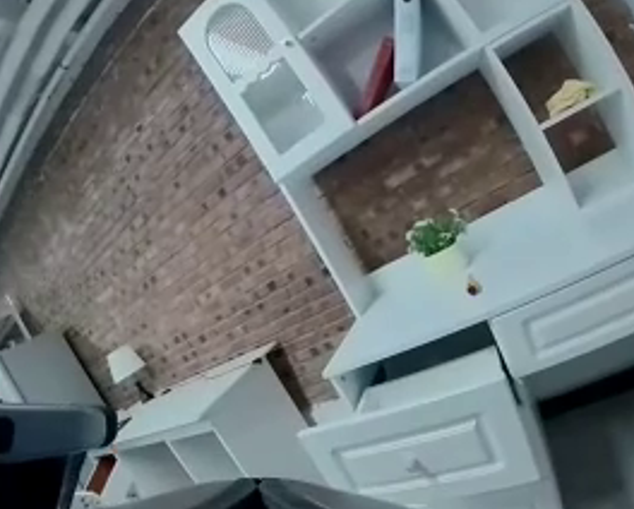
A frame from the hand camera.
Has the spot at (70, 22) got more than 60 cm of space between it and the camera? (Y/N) Y
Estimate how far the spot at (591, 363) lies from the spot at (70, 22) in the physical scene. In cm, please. 264
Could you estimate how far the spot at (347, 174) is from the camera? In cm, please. 140
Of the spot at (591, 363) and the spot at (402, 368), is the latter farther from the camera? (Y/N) N
